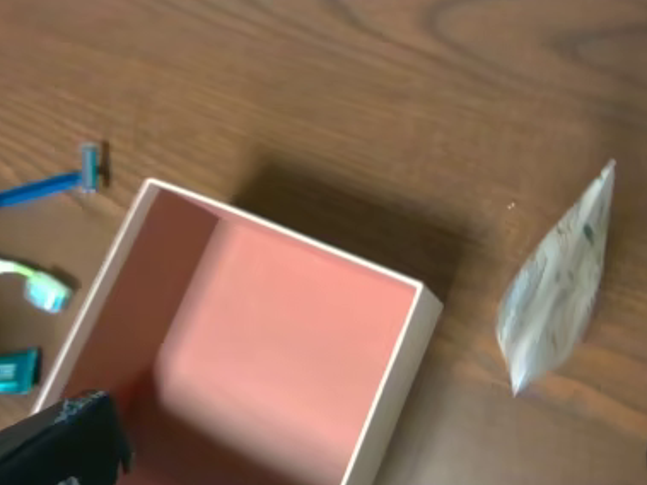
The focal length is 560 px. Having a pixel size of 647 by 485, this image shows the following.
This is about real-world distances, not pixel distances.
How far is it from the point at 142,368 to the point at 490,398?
0.25 meters

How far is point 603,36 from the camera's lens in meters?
0.38

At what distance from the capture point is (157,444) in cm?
41.7

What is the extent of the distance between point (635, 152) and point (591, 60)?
76mm

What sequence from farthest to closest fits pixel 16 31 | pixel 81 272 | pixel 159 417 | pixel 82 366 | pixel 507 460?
pixel 16 31 > pixel 81 272 > pixel 159 417 > pixel 82 366 > pixel 507 460

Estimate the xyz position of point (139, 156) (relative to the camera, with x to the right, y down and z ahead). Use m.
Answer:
(-0.154, -0.073, 0.484)

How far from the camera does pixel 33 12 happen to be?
1.853ft

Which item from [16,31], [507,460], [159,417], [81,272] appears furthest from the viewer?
[16,31]

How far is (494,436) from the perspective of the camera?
1.130 ft

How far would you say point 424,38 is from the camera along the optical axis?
1.394ft

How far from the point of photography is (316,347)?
0.40m

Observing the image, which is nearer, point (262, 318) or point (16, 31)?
point (262, 318)

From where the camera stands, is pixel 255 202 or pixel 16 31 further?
pixel 16 31

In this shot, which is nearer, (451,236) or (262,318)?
(451,236)

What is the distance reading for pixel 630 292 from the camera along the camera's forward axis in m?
0.34

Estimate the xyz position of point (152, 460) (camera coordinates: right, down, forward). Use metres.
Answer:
(-0.122, 0.158, 0.415)

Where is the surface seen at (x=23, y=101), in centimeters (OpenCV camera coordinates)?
(-27.7, -13.1, 54.1)

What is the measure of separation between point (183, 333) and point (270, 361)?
2.93 inches

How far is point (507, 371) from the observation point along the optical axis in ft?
1.15

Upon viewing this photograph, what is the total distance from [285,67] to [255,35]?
4.5 centimetres

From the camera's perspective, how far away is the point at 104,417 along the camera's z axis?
96 millimetres

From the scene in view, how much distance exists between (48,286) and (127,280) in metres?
0.14

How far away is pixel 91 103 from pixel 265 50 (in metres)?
0.17
